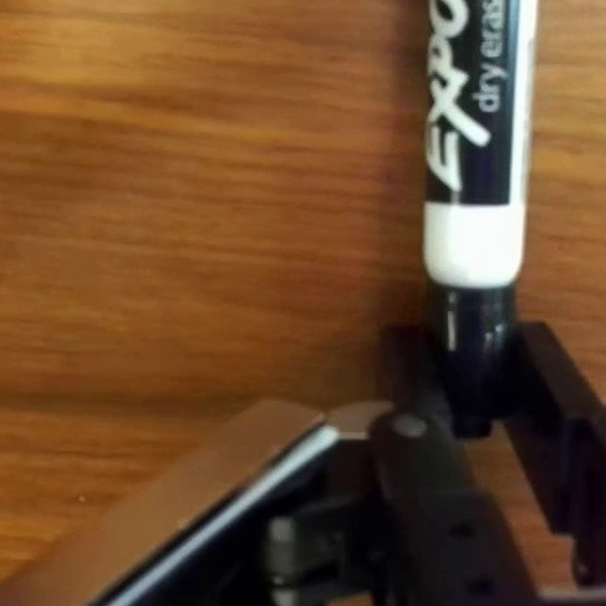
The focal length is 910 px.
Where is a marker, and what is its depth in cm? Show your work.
Pixel: (499, 30)
Opposite edges: (426, 122), (530, 126)
Size in pixels = √((530 − 426)² + (126 − 122)²) = 104 px
Physical size ≈ 1.7 cm
Distance = focal length × physical size ÷ size in pixels = 910 × 1.7 ÷ 104 = 14.9 cm
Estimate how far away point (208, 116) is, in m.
0.172
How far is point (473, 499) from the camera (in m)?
0.106
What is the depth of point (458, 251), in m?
0.159
